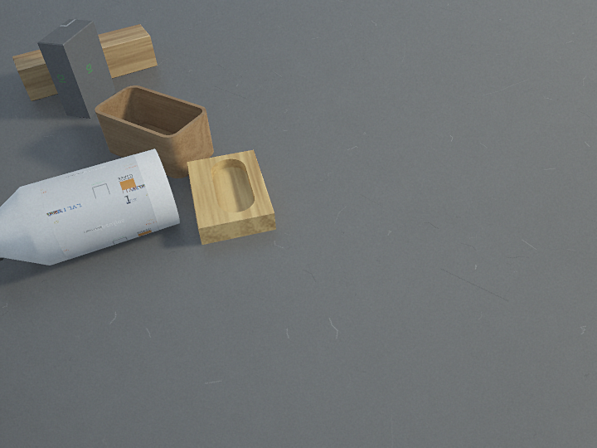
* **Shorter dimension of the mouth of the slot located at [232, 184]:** 27 mm
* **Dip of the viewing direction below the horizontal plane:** 44°
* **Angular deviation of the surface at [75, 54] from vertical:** 0°
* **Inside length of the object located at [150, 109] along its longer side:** 82 mm
